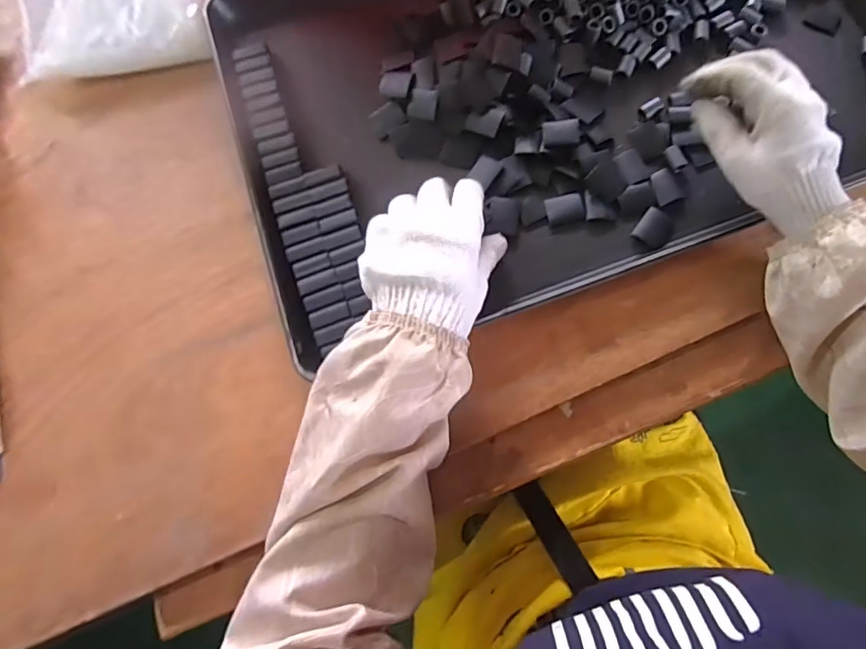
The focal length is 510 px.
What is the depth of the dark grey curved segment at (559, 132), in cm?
44.8
